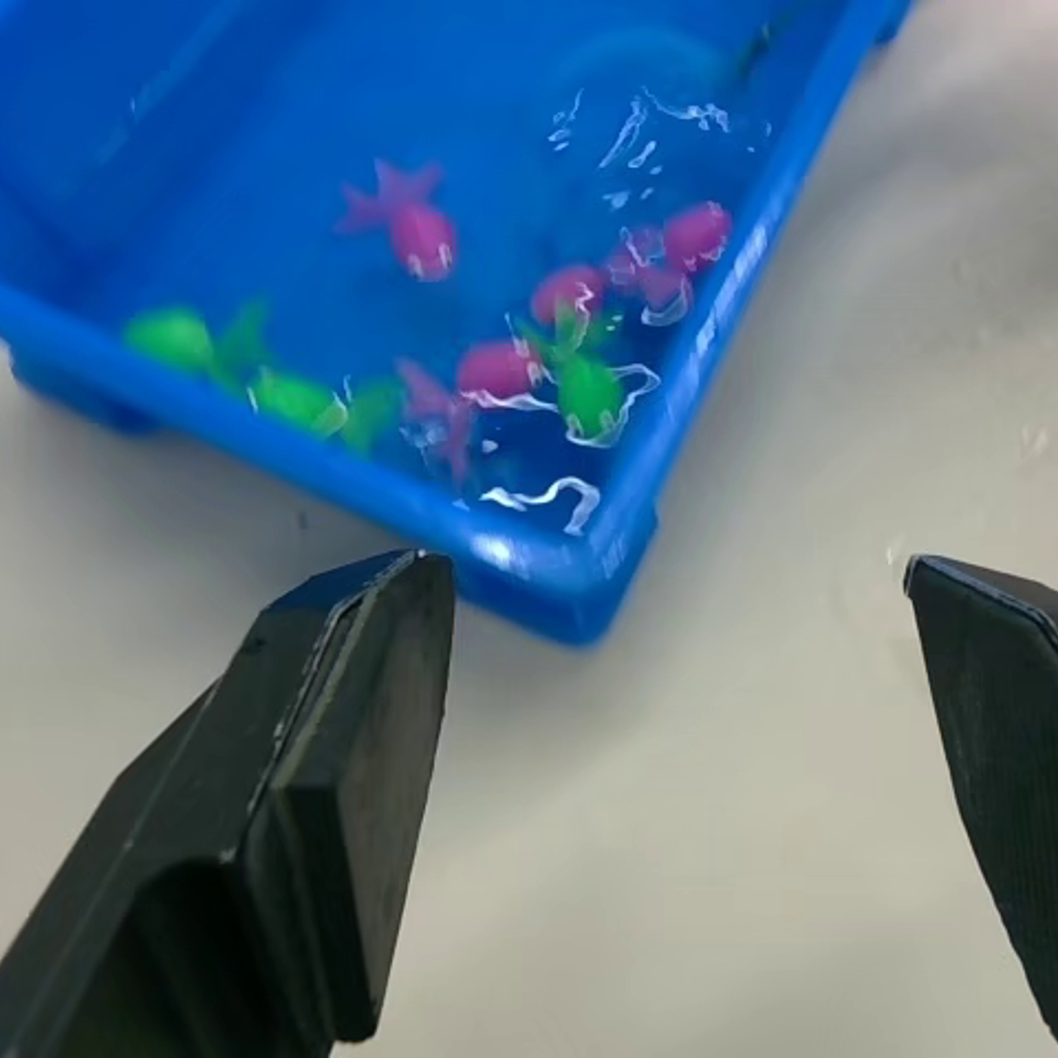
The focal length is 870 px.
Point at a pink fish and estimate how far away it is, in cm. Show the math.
Pixel: (422, 232)
Opposite edges: (345, 216), (451, 225)
Apparent size = √((451 - 345)² + (225 - 216)²) = 106 px
Real size ≈ 3.0 cm
Distance from the camera = focal length × real size / apparent size = 870 × 3.0 / 106 = 24.6 cm
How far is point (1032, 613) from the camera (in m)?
0.073
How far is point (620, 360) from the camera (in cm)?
22.7
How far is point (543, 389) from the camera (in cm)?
22.2
